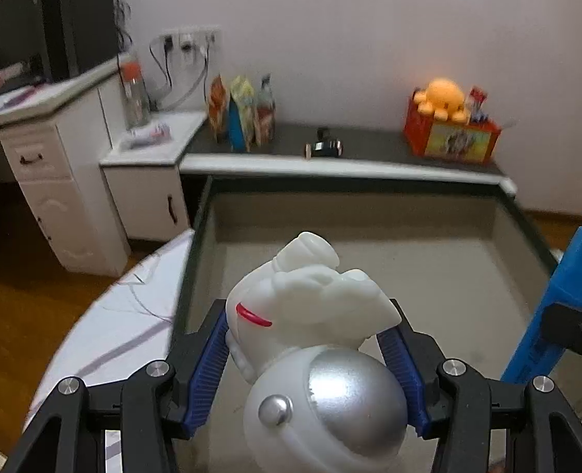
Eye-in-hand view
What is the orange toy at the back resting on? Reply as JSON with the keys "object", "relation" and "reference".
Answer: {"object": "orange toy", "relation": "on", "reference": "red box"}
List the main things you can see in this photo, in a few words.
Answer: White figurine, gripper fingers, dark-rimmed tray, bottles, red box, orange toy, white cabinets, wooden floor
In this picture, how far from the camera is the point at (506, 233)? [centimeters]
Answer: about 25.7 centimeters
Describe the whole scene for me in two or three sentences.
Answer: A white, rounded figurine is close to the camera, between the dark fingers of a gripper, with a dark-rimmed tray behind it. Beyond the tray is a dark surface with some bottles and a red box on it. White cabinets and a wooden floor can be seen in the background.
